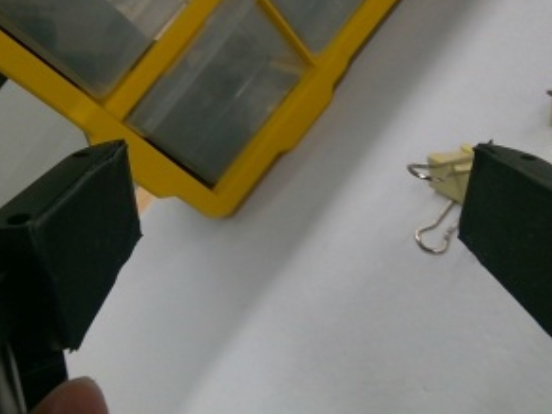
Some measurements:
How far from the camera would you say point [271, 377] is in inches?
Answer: approx. 8.5 inches
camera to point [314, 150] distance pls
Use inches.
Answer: approx. 11.6 inches
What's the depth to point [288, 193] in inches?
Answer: approx. 11.3 inches
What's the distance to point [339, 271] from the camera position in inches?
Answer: approx. 8.9 inches
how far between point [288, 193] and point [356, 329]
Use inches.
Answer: approx. 4.5 inches
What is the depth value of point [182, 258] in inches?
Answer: approx. 12.8 inches
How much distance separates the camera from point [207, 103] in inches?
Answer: approx. 10.7 inches
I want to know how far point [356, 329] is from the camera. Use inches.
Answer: approx. 7.9 inches
